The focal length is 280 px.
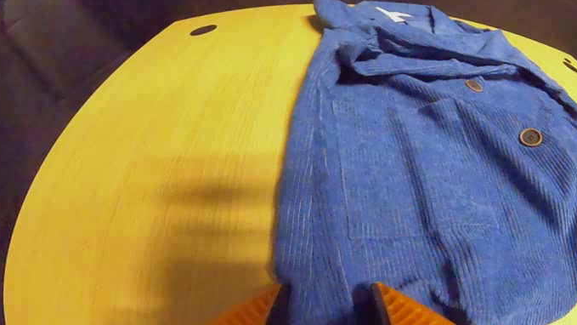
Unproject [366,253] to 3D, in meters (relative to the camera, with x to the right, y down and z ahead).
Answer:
(0.043, 0.058, 0.140)

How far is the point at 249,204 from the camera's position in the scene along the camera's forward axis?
17.5 cm

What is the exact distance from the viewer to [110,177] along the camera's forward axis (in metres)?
0.216

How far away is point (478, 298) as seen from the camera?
9.9 cm

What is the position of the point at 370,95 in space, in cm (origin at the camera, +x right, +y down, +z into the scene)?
(7.2, -7.1, 23.5)

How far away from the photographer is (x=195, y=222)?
17.2 cm

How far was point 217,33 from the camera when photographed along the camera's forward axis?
390 mm

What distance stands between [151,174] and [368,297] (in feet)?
0.630

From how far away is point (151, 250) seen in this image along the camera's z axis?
0.163m

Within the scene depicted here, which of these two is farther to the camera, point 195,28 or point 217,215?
point 195,28

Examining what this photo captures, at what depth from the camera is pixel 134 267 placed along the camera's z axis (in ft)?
0.511

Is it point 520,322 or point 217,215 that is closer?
point 520,322

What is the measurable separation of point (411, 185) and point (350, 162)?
46mm

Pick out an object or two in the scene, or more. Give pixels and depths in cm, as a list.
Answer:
- yellow wooden table (149, 163): 21.7 cm
- blue corduroy garment (438, 180): 16.1 cm

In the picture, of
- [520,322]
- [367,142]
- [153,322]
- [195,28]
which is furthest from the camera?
[195,28]

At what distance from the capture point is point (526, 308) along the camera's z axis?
86 mm

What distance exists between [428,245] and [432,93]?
153mm

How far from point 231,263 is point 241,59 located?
26.3cm
